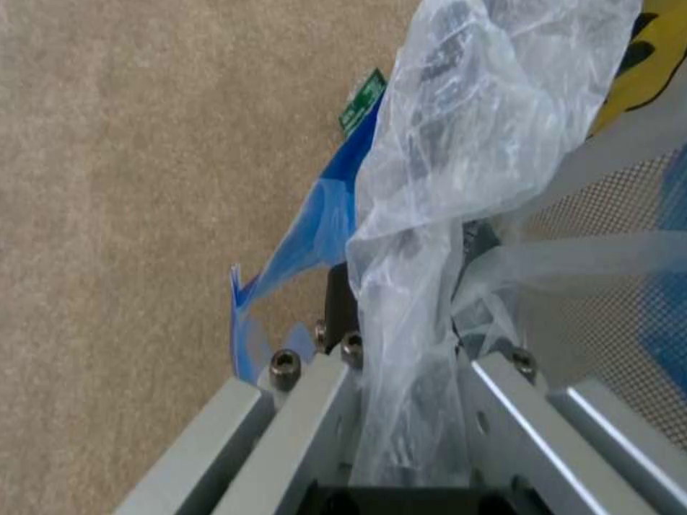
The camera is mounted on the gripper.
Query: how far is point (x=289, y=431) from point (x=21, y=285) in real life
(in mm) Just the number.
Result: 409
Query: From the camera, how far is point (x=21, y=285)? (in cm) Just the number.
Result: 34.2
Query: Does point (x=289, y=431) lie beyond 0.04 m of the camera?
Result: yes
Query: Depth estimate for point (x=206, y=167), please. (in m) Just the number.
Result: 0.401
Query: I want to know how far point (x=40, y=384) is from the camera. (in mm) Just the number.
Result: 321
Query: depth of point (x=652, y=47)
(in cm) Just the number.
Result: 13.7
